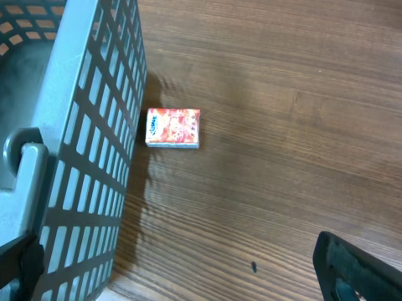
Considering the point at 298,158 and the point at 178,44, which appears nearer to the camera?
the point at 298,158

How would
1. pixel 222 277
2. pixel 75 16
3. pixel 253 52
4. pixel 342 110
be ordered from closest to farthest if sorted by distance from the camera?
pixel 75 16, pixel 222 277, pixel 342 110, pixel 253 52

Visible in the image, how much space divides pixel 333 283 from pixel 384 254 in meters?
0.333

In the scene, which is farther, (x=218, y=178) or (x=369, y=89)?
(x=369, y=89)

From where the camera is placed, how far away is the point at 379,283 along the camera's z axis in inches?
2.70

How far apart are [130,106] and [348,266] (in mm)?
258

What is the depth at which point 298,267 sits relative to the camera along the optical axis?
34.6cm

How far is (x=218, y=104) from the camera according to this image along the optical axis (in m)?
0.411

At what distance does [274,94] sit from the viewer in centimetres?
41.6

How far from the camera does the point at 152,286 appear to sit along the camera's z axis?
13.31 inches

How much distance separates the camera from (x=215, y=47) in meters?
0.441

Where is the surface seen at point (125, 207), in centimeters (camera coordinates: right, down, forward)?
(-10.5, 7.8, 36.7)

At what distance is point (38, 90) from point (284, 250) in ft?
1.356

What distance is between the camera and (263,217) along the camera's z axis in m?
0.363

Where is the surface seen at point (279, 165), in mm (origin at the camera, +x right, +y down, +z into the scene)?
(107, 20, 384)

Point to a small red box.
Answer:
(173, 128)

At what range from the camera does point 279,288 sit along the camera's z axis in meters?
0.339

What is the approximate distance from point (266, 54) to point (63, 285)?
41.0 centimetres
